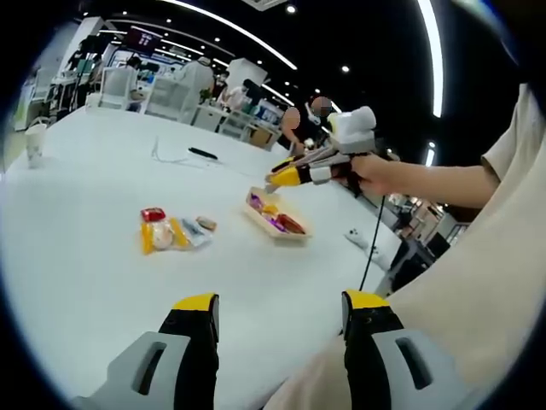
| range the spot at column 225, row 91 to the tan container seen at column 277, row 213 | 13.8 ft. |
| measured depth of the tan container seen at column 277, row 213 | 1.7 ft. |
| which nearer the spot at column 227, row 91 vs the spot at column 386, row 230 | The spot at column 386, row 230. |
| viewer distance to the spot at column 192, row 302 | 0.3 ft. |
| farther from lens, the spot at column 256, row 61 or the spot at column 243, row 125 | The spot at column 256, row 61. |
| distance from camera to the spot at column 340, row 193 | 5.3 ft. |
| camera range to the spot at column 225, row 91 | 11.3 ft. |
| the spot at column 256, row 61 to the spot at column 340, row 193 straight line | 17.5 ft. |
